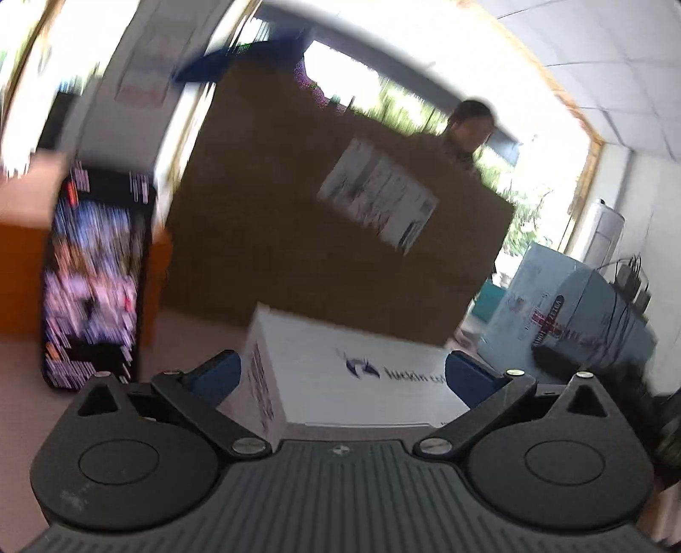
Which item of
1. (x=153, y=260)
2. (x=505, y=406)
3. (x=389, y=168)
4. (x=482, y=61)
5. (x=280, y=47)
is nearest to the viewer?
(x=505, y=406)

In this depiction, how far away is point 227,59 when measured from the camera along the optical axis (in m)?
0.249

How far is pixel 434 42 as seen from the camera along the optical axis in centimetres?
232.9

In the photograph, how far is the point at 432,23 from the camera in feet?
6.652

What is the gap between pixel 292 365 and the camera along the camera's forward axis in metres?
0.186

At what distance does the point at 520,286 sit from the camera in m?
0.592

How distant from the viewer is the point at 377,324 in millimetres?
419

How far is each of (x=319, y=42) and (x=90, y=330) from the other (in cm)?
333.4

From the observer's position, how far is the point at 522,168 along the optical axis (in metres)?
3.550

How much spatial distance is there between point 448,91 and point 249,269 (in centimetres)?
374.2

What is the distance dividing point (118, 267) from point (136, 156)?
4.876 ft

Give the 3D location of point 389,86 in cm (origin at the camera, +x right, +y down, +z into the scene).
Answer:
(51.7, -206.9, 297.6)

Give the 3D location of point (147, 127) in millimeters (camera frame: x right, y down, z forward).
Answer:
(-934, -734, 1213)

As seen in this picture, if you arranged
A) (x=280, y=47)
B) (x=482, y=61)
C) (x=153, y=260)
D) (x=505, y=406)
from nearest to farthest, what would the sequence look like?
(x=505, y=406)
(x=153, y=260)
(x=280, y=47)
(x=482, y=61)

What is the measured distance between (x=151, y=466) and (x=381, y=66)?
3602 mm

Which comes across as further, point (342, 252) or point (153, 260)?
point (342, 252)

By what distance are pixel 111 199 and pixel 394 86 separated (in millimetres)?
3544

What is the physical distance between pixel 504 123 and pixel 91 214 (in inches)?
169.90

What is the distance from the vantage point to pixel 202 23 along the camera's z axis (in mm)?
1062

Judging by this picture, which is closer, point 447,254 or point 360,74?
point 447,254

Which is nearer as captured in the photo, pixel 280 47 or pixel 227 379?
pixel 227 379

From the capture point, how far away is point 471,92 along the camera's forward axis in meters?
2.959

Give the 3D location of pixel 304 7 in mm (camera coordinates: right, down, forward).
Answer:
(-352, -2608, 2231)
